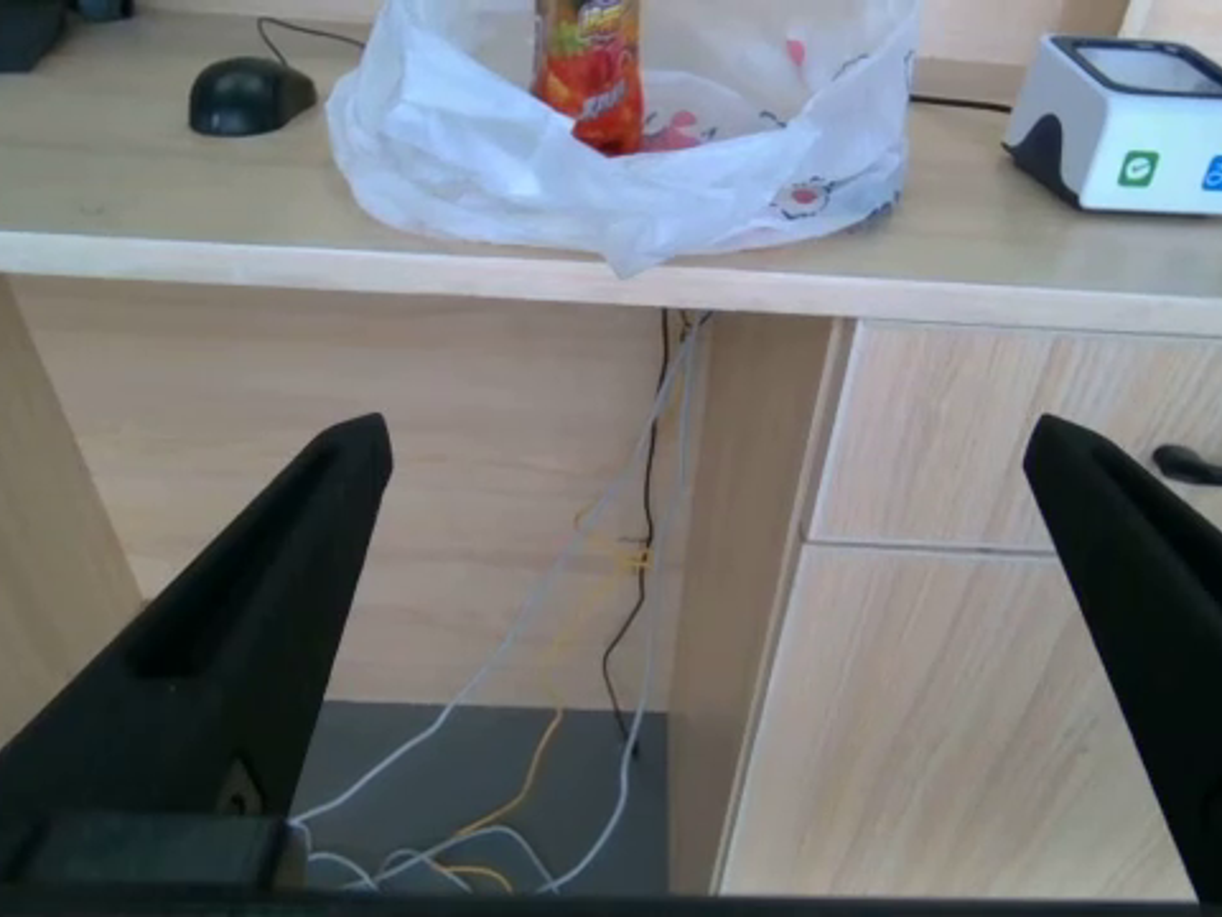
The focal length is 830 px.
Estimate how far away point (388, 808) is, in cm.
118.0
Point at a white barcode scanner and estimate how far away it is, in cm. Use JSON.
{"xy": [1144, 128], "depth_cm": 41.9}
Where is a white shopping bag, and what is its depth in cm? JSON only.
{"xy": [477, 154], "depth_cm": 28.9}
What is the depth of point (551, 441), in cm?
99.7
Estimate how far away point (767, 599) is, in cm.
51.3
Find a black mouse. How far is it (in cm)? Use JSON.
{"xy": [248, 98], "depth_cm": 47.5}
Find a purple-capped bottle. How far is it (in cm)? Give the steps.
Position in the image: (591, 64)
Opposite edges: (535, 77), (640, 77)
Size in pixels = 640 - 535 = 105 px
Actual size ≈ 5.6 cm
Distance from the camera = focal length · actual size / size in pixels = 830 · 5.6 / 105 = 44.3 cm
